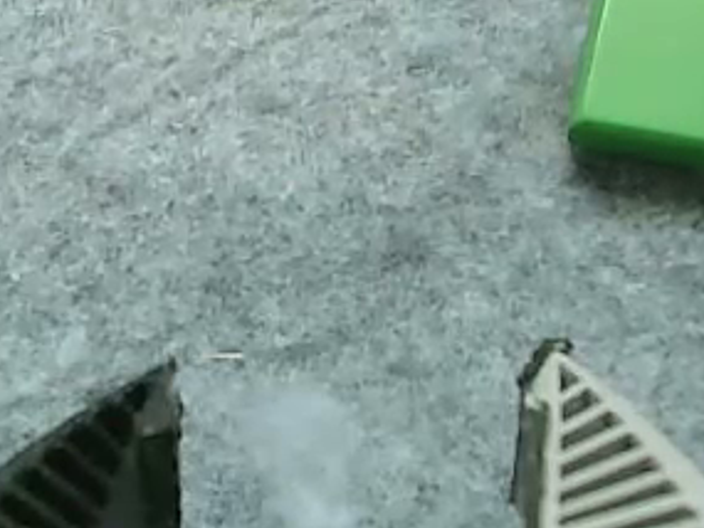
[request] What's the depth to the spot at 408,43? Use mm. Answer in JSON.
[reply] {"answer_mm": 175}
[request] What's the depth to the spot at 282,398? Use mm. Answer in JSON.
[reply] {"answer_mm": 164}
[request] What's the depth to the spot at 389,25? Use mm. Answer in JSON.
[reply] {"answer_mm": 176}
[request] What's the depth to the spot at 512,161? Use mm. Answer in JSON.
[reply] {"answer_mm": 169}
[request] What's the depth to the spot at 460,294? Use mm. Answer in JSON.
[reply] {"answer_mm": 165}
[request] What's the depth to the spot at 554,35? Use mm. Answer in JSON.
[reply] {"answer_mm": 173}
